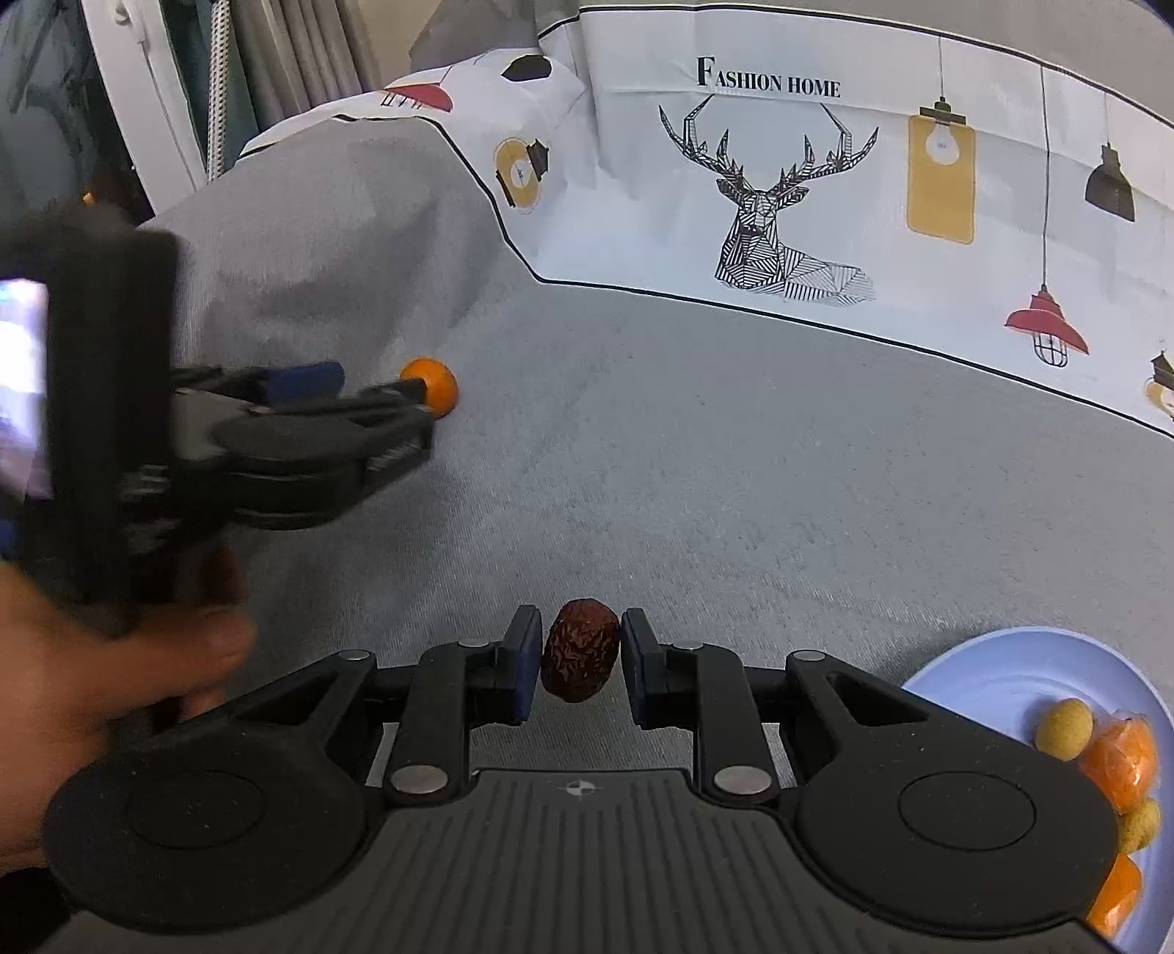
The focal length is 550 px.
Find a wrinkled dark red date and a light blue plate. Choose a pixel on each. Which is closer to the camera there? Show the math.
Wrinkled dark red date: at (580, 650), depth ~ 12.9 cm
Light blue plate: at (1000, 677), depth ~ 17.0 cm
Comparison: 12.9 < 17.0
Answer: wrinkled dark red date
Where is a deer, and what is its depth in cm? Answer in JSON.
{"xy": [756, 263], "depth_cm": 39.0}
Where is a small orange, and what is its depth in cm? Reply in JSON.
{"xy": [442, 392], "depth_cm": 32.0}
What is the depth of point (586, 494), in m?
0.279
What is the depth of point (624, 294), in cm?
39.6
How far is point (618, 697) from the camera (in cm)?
20.9
